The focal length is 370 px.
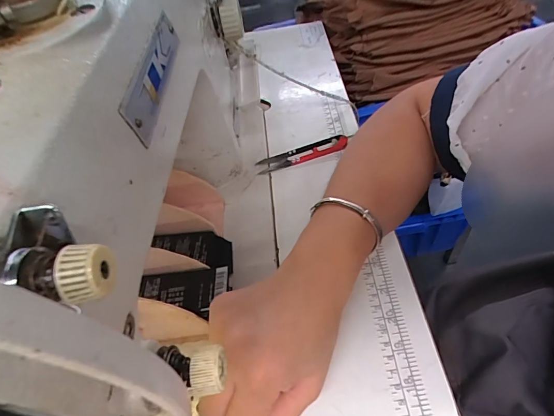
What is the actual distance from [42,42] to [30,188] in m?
0.080

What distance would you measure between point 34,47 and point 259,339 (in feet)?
0.586

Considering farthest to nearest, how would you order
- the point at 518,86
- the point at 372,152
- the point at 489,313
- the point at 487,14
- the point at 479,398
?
the point at 487,14 > the point at 489,313 > the point at 479,398 > the point at 372,152 > the point at 518,86

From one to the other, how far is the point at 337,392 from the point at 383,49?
530mm

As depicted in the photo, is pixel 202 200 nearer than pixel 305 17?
Yes

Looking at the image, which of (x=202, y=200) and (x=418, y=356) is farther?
(x=202, y=200)

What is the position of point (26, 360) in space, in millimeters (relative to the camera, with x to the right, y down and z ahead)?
(-67, 41, 103)

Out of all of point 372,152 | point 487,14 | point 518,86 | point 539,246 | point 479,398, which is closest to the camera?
point 518,86

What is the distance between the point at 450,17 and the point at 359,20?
0.495 ft

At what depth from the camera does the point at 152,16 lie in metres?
0.221

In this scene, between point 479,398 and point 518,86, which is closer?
point 518,86

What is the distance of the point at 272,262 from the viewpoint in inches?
13.27

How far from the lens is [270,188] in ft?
1.291

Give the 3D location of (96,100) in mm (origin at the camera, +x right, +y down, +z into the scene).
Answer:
(-74, -44, 156)

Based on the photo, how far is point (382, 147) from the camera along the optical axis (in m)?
0.329

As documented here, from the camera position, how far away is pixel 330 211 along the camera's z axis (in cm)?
29.4

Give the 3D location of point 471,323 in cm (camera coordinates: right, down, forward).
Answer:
(22.4, 13.3, 41.3)

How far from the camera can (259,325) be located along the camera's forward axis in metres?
0.225

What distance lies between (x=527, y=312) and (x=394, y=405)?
0.842ft

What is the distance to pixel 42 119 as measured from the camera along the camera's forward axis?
0.134 metres

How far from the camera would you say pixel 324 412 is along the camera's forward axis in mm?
255

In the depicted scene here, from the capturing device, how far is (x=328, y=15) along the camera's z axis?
60.4 cm

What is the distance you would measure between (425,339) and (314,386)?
0.324ft
